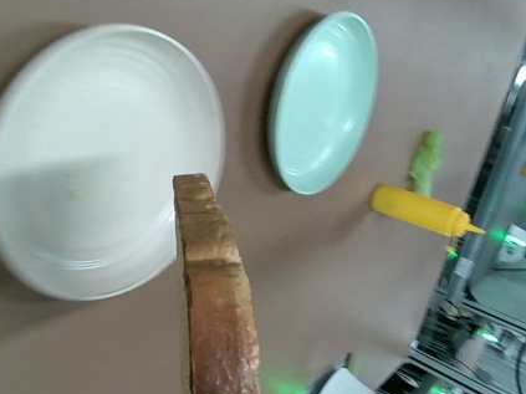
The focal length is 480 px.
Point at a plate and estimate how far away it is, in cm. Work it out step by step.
Location: (112, 113)
Opposite edges: (26, 283), (169, 38)
Apparent span = √((169 − 26)² + (283 − 38)²) = 284 px
Physical span ≈ 20.0 cm
Depth = focal length × physical span / apparent span = 480 × 20.0 / 284 = 33.8 cm
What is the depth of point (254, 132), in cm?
49.9
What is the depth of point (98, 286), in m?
0.385
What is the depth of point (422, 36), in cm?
74.5
